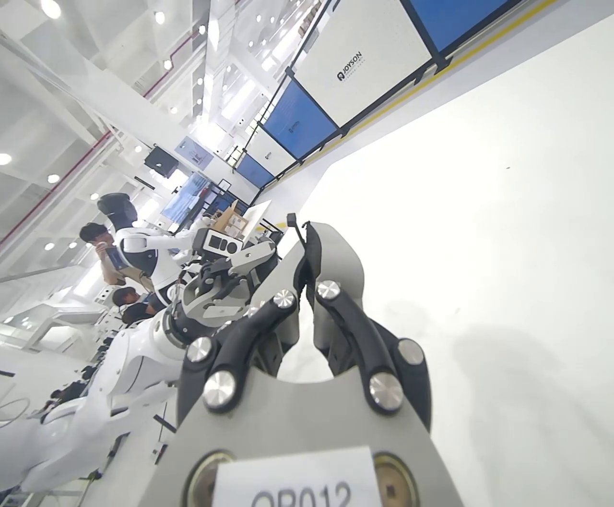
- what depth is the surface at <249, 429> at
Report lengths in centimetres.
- Looks like 5.2 cm.
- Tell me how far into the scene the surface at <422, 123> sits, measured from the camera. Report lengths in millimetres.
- The surface at <422, 123> sits about 446 mm away.
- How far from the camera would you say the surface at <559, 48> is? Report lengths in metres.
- About 0.283 m.
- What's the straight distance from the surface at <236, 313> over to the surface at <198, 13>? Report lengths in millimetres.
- About 6795 mm.
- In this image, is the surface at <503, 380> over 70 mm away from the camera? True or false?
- True
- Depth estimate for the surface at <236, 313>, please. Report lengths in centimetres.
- 25.1 cm or so.
